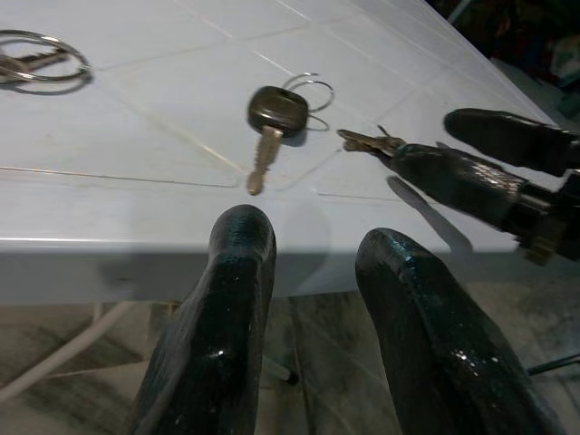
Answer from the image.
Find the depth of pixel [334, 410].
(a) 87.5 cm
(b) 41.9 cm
(a)
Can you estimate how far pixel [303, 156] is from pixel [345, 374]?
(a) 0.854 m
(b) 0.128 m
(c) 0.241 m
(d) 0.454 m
(a)
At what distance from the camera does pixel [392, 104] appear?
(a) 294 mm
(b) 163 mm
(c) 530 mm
(a)
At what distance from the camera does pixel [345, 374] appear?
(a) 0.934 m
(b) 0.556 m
(a)
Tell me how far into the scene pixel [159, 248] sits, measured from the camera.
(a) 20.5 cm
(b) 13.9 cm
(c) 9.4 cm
(b)
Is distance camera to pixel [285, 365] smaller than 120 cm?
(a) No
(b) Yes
(b)
